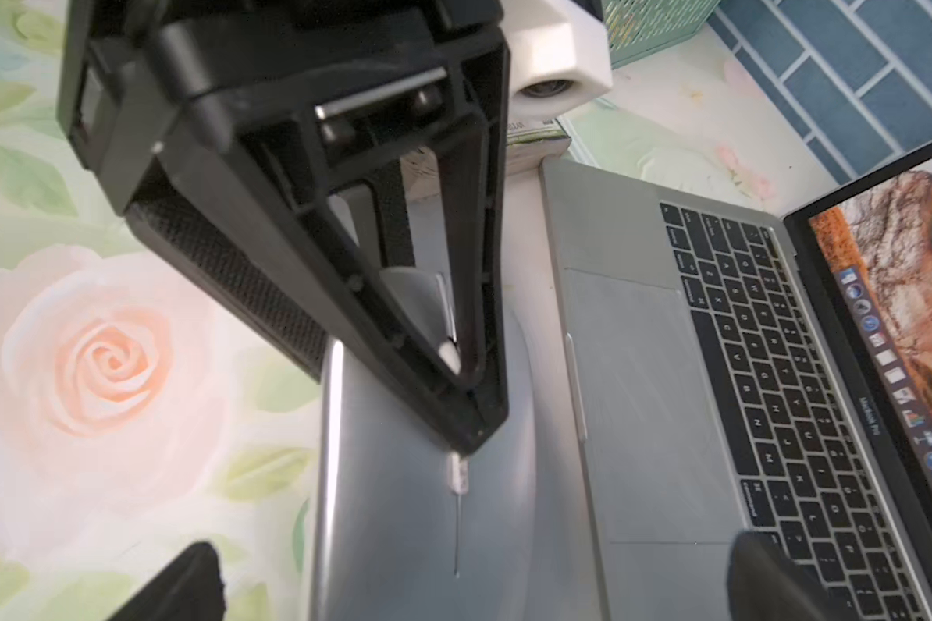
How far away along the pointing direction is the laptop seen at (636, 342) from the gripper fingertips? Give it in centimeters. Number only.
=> 19.4
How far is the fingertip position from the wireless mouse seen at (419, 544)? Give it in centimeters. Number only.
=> 1.9
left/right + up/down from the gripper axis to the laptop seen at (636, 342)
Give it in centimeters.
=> right: 10.2; down: 9.2
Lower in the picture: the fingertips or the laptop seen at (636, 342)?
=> the fingertips
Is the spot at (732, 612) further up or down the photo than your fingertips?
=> down
